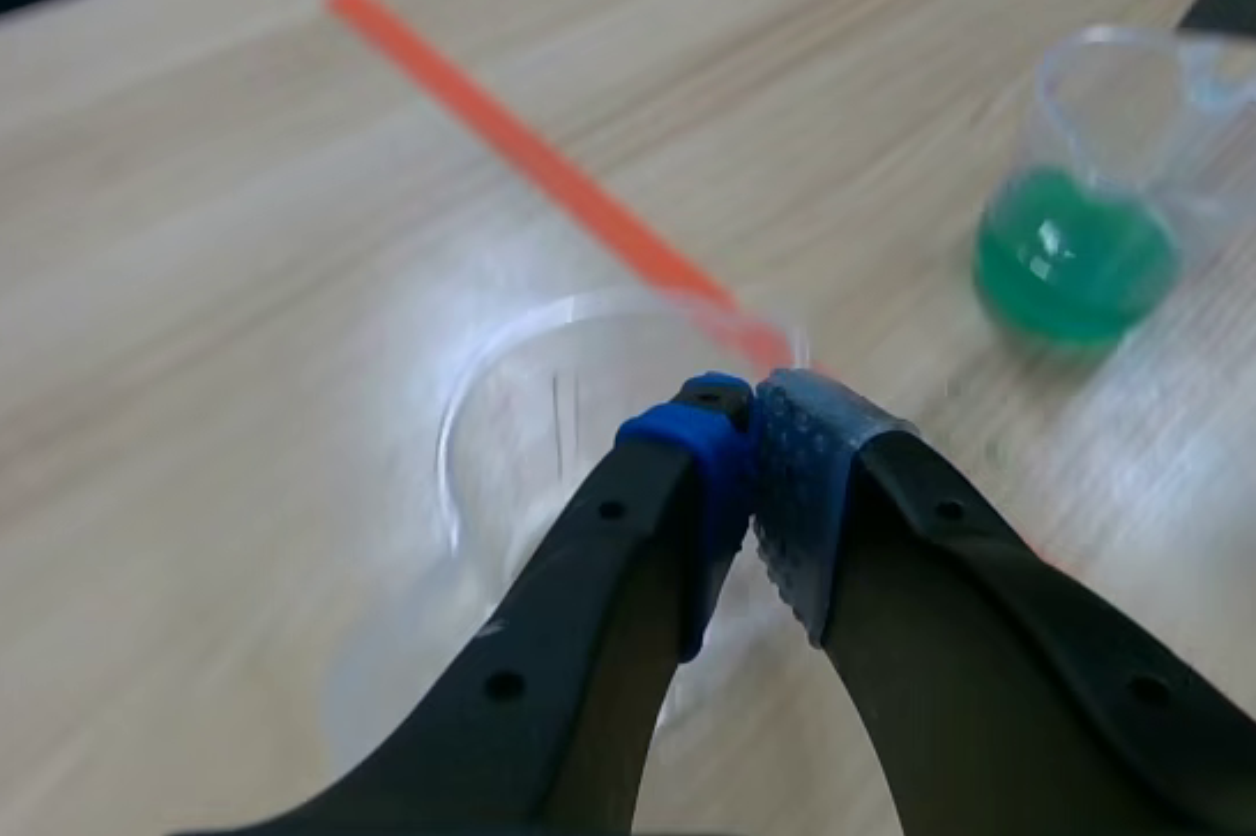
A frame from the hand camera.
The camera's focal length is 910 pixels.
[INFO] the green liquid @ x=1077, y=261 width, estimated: 0.071 m
